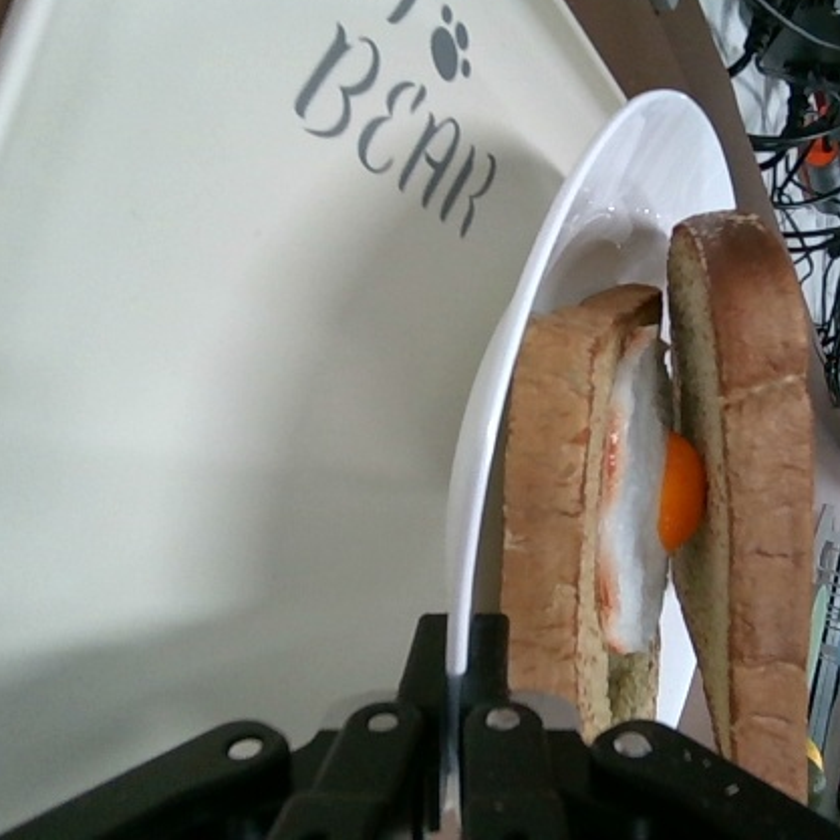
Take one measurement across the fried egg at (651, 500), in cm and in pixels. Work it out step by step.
Real size: about 7.4 cm
Opposite edges: (639, 651), (665, 346)
Size in the image = sqrt((665 - 639)^2 + (651 - 346)^2) = 306 px
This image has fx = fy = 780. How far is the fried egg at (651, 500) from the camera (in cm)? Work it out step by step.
Depth = focal length * real size / size in the image = 780 * 7.4 / 306 = 18.9 cm
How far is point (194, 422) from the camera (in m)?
0.159
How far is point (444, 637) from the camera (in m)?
0.149
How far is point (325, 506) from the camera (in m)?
0.197
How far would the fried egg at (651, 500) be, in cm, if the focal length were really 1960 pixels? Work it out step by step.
Depth = focal length * real size / size in the image = 1960 * 7.4 / 306 = 47.4 cm
